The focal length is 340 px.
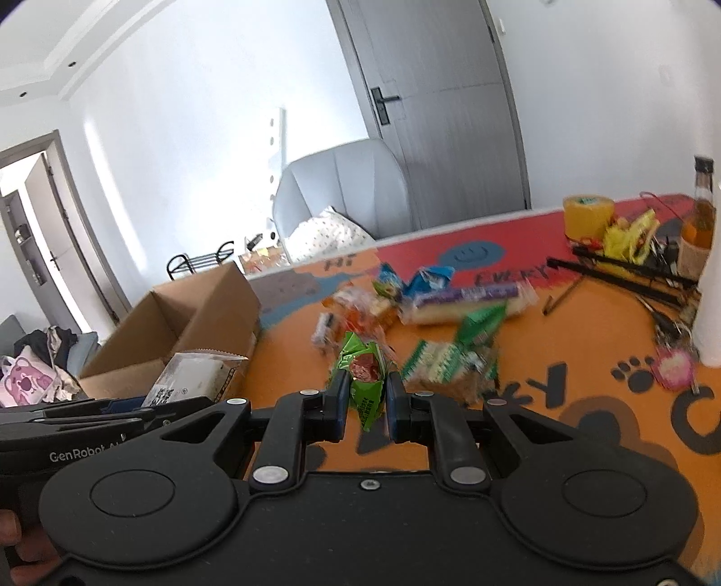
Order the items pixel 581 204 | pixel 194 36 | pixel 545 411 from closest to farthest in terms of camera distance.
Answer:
pixel 545 411, pixel 581 204, pixel 194 36

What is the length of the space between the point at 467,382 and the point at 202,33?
2.482 m

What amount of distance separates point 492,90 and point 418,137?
0.533 metres

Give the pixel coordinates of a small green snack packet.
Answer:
(362, 378)

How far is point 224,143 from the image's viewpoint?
1.884 meters

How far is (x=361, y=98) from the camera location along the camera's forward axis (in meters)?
1.687

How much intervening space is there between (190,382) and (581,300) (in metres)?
0.360

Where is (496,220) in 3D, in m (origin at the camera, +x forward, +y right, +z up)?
(0.547, 0.219, 0.134)

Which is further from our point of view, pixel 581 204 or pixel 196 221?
pixel 196 221

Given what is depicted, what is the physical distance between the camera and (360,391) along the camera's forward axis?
0.434ft

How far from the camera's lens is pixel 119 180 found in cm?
205.5

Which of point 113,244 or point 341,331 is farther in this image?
point 113,244

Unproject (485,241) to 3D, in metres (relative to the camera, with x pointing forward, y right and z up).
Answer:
(0.488, 0.176, 0.086)

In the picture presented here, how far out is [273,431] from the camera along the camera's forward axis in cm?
7.3

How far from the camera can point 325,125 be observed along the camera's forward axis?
1794 mm

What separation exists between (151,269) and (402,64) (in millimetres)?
2521

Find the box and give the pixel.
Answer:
(180,325)

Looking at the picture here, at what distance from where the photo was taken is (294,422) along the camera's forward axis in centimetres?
7.9

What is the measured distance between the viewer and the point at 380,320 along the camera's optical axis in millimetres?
359
